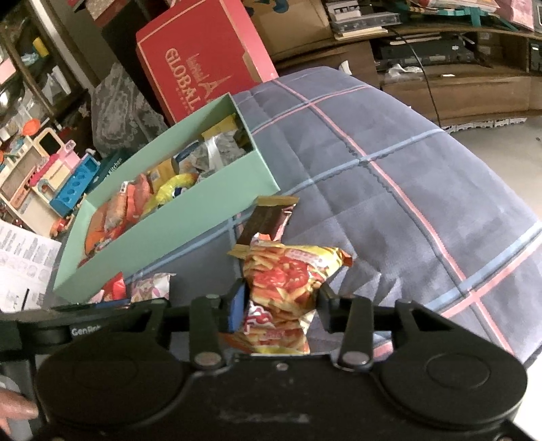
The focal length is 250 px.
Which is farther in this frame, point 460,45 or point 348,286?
point 460,45

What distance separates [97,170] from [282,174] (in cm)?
106.9

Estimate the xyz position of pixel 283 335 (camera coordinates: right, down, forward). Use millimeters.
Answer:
(1, 56, 118)

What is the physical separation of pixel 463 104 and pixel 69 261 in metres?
1.175

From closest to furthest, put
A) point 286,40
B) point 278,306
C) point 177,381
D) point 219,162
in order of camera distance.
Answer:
point 177,381, point 278,306, point 219,162, point 286,40

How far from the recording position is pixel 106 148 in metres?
1.035

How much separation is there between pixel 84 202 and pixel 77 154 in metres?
0.774

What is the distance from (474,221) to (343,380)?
19.5 centimetres

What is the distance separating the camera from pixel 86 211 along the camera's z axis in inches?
16.58

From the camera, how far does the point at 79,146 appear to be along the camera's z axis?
983mm

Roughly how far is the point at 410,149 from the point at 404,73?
2.131 ft

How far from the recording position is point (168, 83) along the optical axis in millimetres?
587

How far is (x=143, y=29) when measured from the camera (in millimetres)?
492

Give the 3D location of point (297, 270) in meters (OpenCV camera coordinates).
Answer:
(0.008, 0.024, 0.129)

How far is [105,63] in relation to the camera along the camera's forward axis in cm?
94.4

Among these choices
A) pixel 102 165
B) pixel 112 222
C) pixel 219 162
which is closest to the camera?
pixel 219 162

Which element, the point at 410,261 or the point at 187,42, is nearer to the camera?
the point at 410,261

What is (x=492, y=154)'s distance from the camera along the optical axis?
757 millimetres

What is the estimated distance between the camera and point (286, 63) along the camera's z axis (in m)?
0.627

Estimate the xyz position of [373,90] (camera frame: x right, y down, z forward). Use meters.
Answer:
(0.153, -0.221, 0.354)

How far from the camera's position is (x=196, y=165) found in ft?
1.087

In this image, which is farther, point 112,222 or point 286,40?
point 286,40

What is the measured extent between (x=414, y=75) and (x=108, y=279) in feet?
3.130
